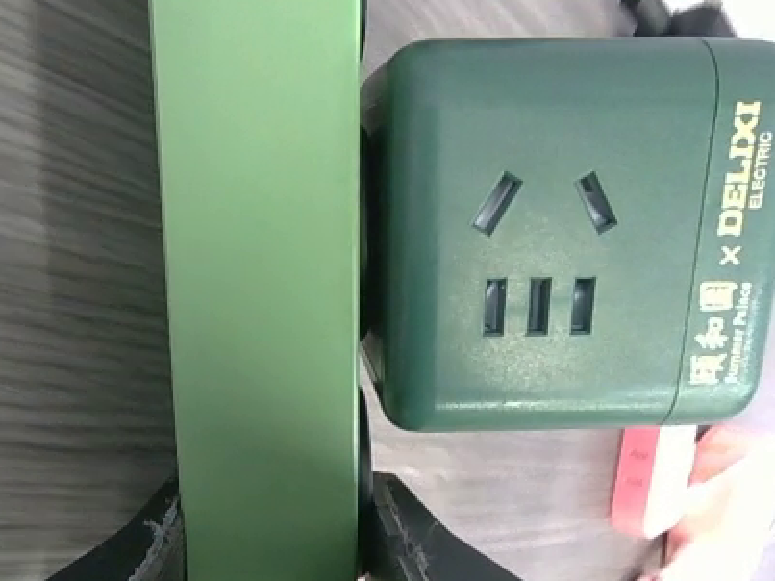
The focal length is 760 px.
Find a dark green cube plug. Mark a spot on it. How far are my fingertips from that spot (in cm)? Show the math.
Where the fingertips would meet: at (286, 483), depth ≈ 14.9 cm
Dark green cube plug: at (581, 195), depth ≈ 10.9 cm
Forward = object depth - fingertip depth = 10.9 - 14.9 = -4.0 cm
Right of the fingertips ≈ 4.4 cm
Down from the fingertips ≈ -4.7 cm
Distance = √(forward² + right² + down²) = √((-4.0)² + 4.4² + (-4.7)²) = 7.6 cm
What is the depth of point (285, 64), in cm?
10.3
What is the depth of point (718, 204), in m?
0.109
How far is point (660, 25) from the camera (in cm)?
28.3
